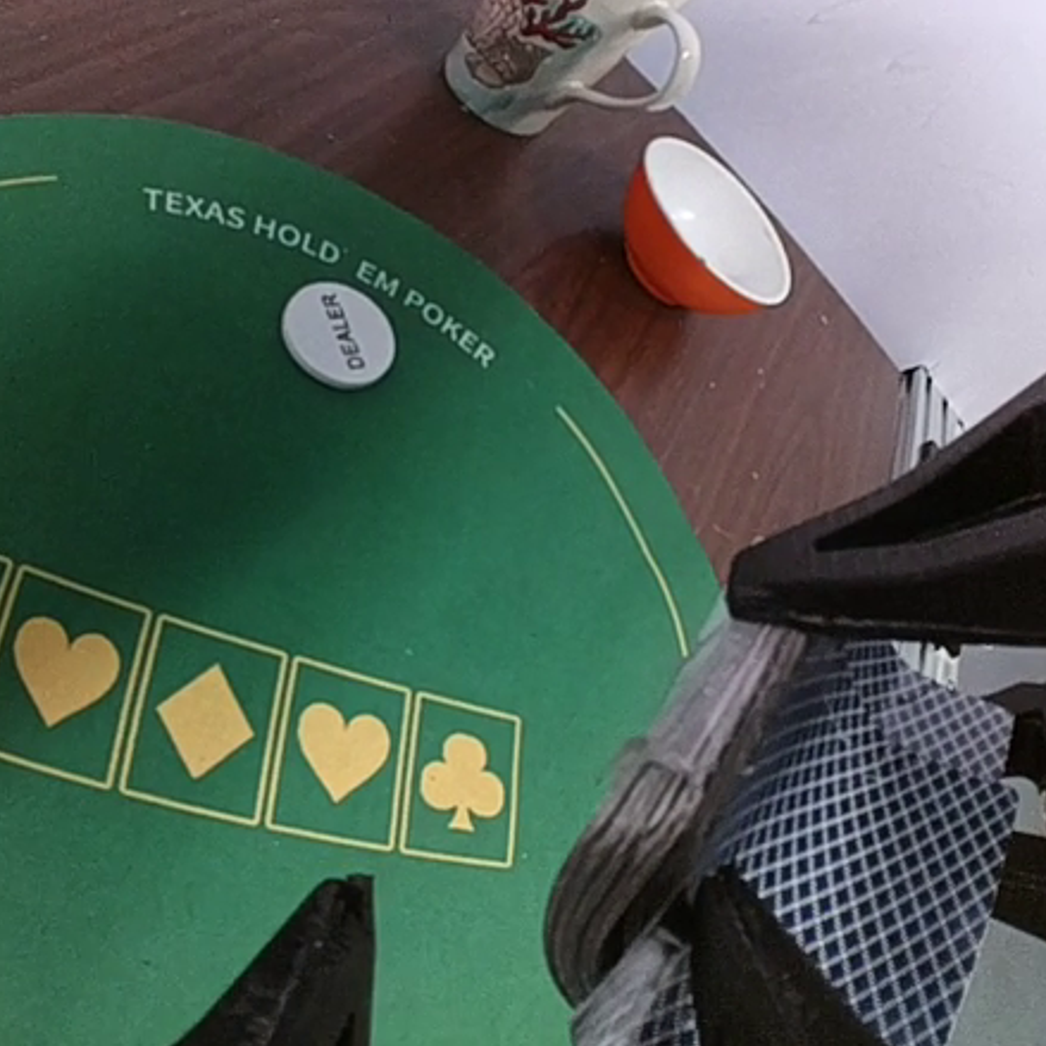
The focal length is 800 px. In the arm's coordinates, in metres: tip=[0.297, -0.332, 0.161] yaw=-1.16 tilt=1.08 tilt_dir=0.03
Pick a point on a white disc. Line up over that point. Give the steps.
White disc: at (339, 337)
Going straight down, the gripper lands at: (530, 914)
Offset right in the picture ≈ 0.006 m, after correcting for the viewing angle (in raw pixels, the point is left of the landing spot)
Offset up in the picture ≈ 0.205 m
Picture right, in the arm's axes = (cos(yaw), sin(yaw)) = (cos(-1.16), sin(-1.16)) = (0.399, -0.917)
Picture up, in the arm's axes = (-sin(yaw), cos(yaw)) = (0.917, 0.399)
Move = offset right · picture right + offset up · picture up = 0.006 · (0.399, -0.917) + 0.205 · (0.917, 0.399) = (0.190, 0.076) m
Target = tip + move = (0.297, -0.332) + (0.190, 0.076) = (0.487, -0.256) m
Length of the move = √(0.190² + 0.076²) = 0.205 m
Lined up already (within 0.02 m)? 0.205 ≥ 0.02, so no
